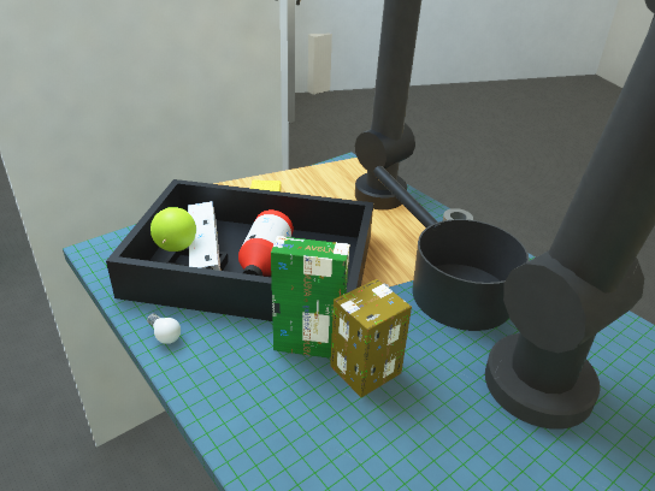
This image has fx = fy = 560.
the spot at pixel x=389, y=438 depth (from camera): 71 centimeters
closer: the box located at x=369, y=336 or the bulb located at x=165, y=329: The box
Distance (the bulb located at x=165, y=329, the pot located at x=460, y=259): 51 centimeters
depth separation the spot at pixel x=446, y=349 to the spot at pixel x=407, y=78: 18 centimeters
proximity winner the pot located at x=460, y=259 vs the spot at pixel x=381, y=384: The spot at pixel x=381, y=384
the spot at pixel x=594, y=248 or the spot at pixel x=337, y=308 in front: The spot at pixel x=594, y=248
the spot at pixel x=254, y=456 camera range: 68 centimeters
